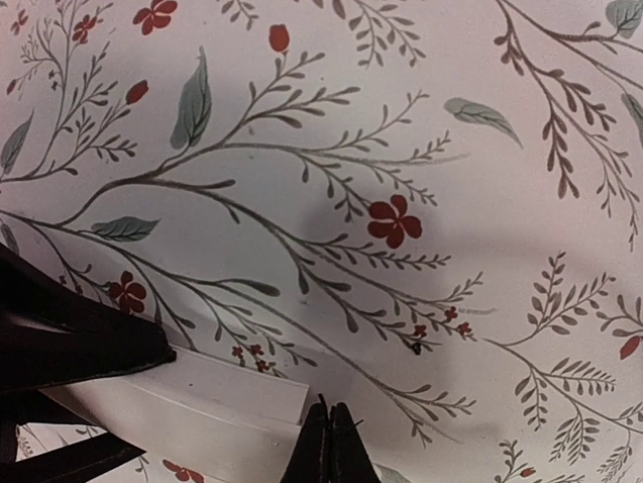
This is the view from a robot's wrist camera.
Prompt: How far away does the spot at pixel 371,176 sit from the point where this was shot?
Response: 9.0 cm.

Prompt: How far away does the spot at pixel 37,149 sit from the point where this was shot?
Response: 10.1 cm.

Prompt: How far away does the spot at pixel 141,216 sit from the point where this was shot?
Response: 9.8 cm.

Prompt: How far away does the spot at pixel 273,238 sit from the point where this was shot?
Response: 9.5 cm.

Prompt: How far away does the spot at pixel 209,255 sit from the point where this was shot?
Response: 9.7 cm.

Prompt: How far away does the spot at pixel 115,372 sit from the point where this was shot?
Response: 7.6 cm.

